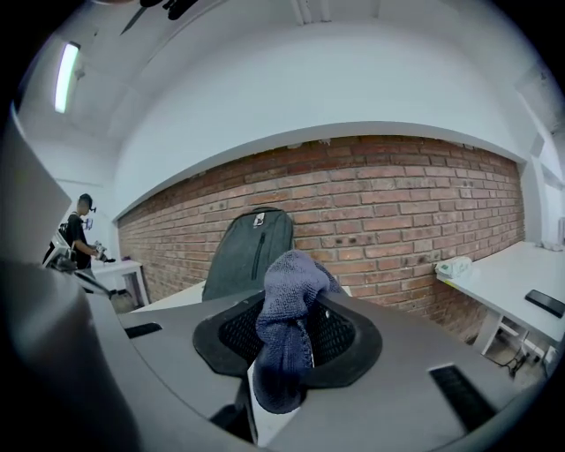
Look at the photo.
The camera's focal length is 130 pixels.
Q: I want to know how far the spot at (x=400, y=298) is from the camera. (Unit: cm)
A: Approx. 46 centimetres
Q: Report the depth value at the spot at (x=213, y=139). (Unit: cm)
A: Approx. 57 centimetres
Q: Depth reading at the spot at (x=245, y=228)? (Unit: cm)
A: Approx. 54 centimetres
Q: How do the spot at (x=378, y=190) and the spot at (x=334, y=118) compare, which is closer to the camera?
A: The spot at (x=334, y=118)
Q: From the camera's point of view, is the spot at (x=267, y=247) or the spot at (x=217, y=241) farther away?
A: The spot at (x=217, y=241)
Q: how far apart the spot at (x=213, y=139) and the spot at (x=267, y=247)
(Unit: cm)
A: Approx. 62 centimetres
